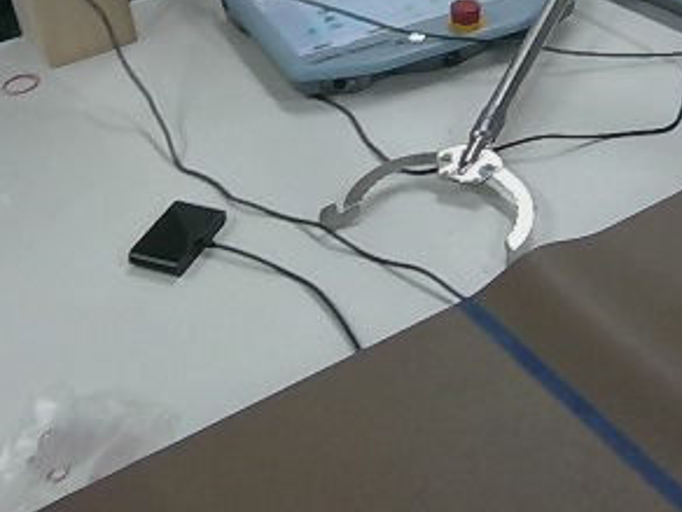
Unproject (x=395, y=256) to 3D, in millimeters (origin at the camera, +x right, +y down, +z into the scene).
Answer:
(40, 0, 791)

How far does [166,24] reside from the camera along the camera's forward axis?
1.109 meters

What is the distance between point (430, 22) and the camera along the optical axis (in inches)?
39.26

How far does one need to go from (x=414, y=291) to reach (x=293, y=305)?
8.5 cm

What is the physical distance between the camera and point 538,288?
23.35 inches

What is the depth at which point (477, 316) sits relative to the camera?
1.911 feet

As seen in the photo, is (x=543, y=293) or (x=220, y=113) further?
(x=220, y=113)

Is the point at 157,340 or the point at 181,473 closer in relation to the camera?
the point at 181,473

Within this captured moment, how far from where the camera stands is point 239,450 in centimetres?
53.0

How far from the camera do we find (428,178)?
860 mm

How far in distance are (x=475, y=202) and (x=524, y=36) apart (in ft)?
0.805

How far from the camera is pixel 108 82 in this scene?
40.32 inches

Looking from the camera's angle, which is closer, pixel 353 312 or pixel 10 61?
pixel 353 312

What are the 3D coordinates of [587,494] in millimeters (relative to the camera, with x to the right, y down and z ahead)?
(109, 105, 491)

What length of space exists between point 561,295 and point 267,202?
326mm

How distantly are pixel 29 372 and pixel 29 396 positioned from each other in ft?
0.068

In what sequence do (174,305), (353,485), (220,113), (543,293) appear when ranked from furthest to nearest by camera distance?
(220,113) → (174,305) → (543,293) → (353,485)

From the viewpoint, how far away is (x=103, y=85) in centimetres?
102.1

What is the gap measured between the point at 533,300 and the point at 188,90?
1.677 ft

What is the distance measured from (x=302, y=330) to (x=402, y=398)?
0.205m

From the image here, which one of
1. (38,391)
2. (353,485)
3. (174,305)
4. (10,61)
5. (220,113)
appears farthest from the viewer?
(10,61)

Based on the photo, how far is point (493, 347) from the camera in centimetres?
56.5

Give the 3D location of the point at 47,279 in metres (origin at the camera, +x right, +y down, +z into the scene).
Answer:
(-0.216, 0.017, 0.807)
